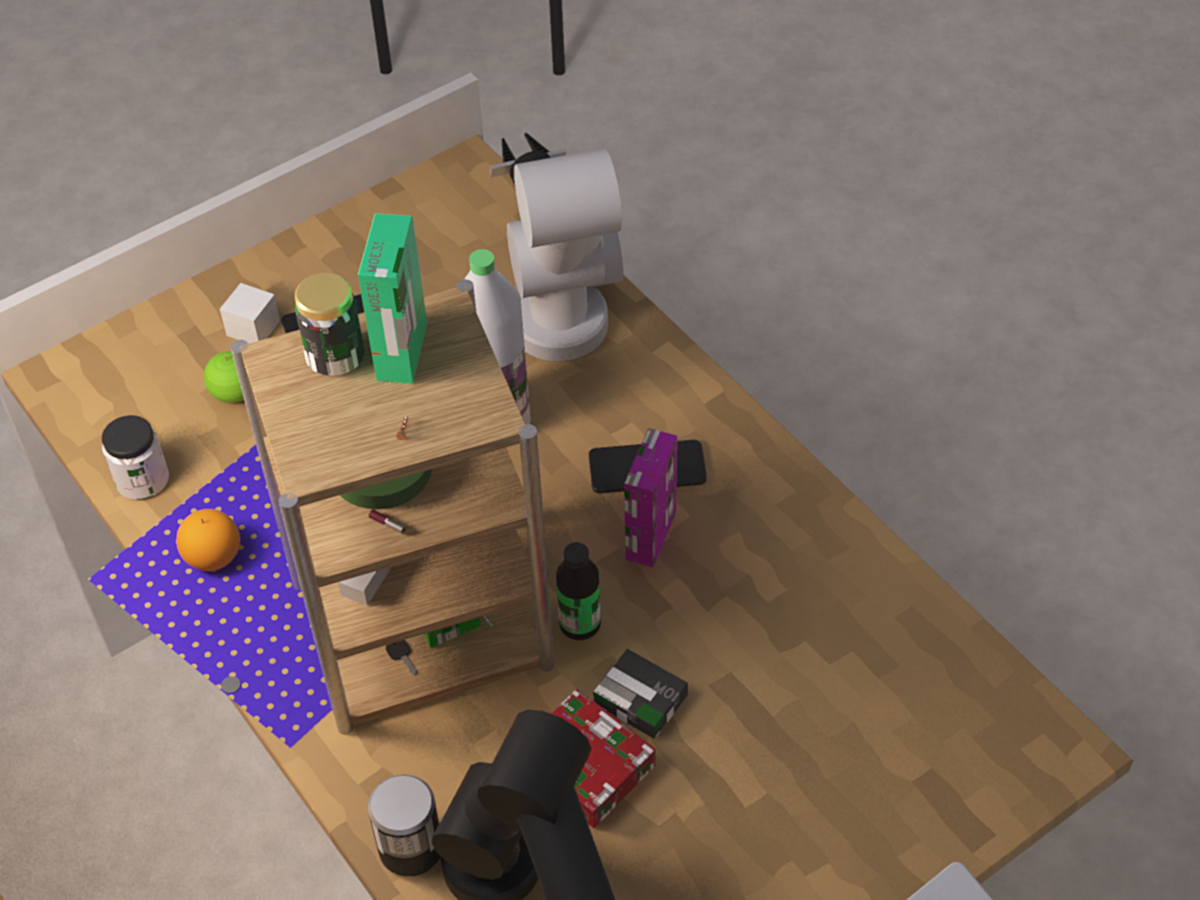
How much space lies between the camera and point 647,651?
7.543ft

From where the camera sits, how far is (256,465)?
8.183ft

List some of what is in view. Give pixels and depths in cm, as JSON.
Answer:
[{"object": "jar", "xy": [134, 457], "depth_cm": 239.5}, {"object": "block", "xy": [250, 314], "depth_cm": 259.2}]

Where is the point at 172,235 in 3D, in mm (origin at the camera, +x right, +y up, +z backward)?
(-603, 302, -2640)

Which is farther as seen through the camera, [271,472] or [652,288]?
[652,288]

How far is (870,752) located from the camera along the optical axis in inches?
86.81

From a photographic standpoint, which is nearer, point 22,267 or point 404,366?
point 404,366

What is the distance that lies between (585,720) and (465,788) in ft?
0.710

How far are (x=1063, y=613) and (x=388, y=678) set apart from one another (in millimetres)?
1393

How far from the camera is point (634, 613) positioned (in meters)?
2.335

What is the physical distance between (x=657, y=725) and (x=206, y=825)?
41.99 inches

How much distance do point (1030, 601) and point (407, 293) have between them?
164.5 cm

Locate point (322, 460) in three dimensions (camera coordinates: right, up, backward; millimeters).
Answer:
(-284, -11, -1919)

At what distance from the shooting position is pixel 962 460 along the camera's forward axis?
3.396 meters

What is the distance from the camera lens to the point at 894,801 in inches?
85.21

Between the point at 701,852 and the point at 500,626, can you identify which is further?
the point at 500,626

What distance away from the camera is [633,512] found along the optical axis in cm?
229.9

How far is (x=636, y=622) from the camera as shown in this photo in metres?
2.326
